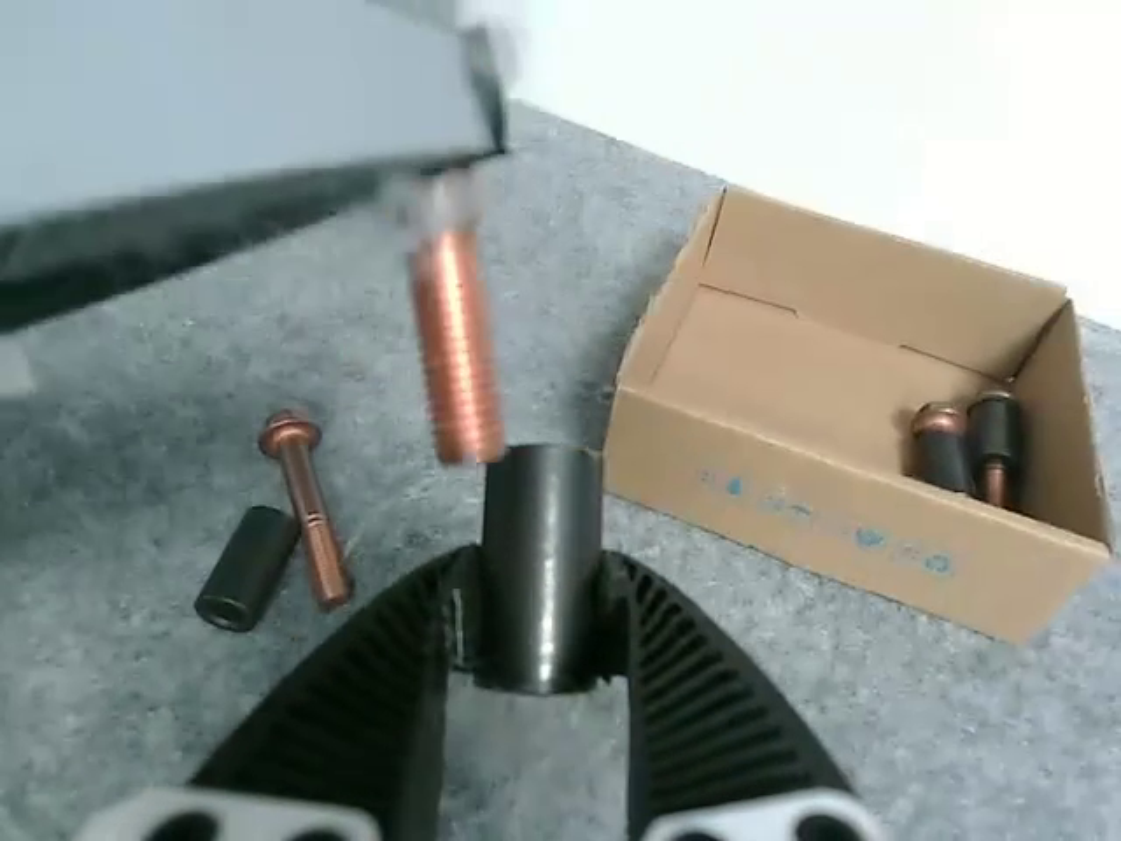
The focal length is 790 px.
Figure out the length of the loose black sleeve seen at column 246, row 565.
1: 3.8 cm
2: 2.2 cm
1
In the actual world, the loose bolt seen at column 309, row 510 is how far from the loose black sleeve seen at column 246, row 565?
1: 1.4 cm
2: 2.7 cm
2
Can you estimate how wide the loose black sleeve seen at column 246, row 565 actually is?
1.8 cm
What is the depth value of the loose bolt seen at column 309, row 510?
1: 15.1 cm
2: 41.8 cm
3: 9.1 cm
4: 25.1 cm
4
